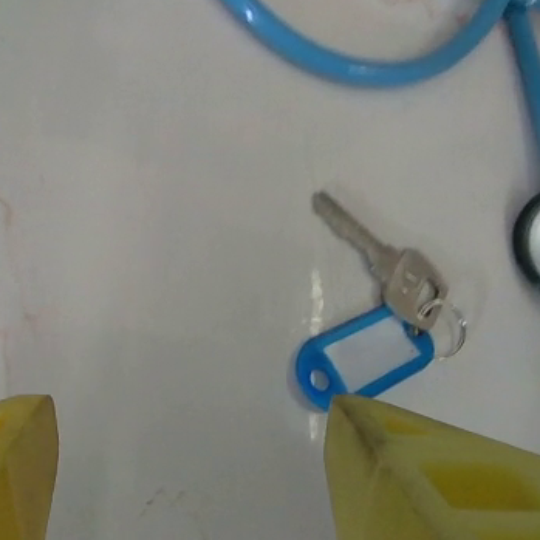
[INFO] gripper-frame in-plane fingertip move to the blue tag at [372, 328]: 2.1 inches right; 1.6 inches down
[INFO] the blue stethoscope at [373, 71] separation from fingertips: 5.9 inches
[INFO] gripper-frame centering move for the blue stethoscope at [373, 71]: 2.4 inches right; 0.8 inches up
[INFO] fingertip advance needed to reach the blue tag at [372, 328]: 3.1 inches
